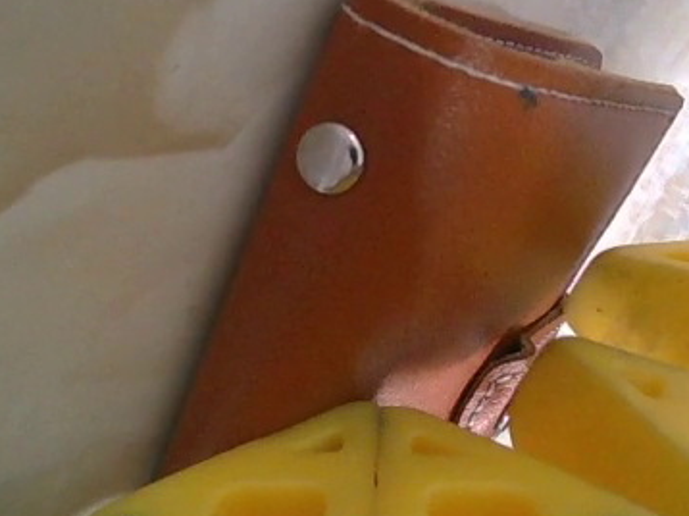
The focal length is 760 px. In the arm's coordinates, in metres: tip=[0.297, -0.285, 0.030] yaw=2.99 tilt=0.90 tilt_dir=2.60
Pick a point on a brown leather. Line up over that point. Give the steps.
Brown leather: at (383, 289)
Spot straight below the gripper: (279, 364)
Error right in the image ≈ 0.004 m
Error up in the image ≈ 0.025 m
Image right, in the arm's axes = (cos(yaw), sin(yaw)) = (cos(2.99), sin(2.99)) = (-0.989, 0.151)
Image up, in the arm's axes = (-sin(yaw), cos(yaw)) = (-0.151, -0.989)
Move = error right × image right + error up × image up = 0.004 × (-0.989, 0.151) + 0.025 × (-0.151, -0.989) = (-0.008, -0.024) m
Goal = tip + move = (0.297, -0.285) + (-0.008, -0.024) = (0.289, -0.309) m
Distance to move = √((-0.008)² + (-0.024)²) = 0.025 m
Lined up to begin with (within 0.02 m)? 0.025 ≥ 0.02, so no
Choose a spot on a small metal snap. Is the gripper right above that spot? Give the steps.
Small metal snap: at (331, 151)
Spot straight below the gripper: (279, 364)
Error right in the image ≈ 0.004 m
Error up in the image ≈ 0.040 m
Image right, in the arm's axes = (cos(yaw), sin(yaw)) = (cos(2.99), sin(2.99)) = (-0.989, 0.151)
Image up, in the arm's axes = (-sin(yaw), cos(yaw)) = (-0.151, -0.989)
Move = error right × image right + error up × image up = 0.004 × (-0.989, 0.151) + 0.040 × (-0.151, -0.989) = (-0.010, -0.039) m
Goal = tip + move = (0.297, -0.285) + (-0.010, -0.039) = (0.287, -0.324) m
Distance to move = √((-0.010)² + (-0.039)²) = 0.040 m
Lined up (within 0.02 m)? 0.040 ≥ 0.02, so no
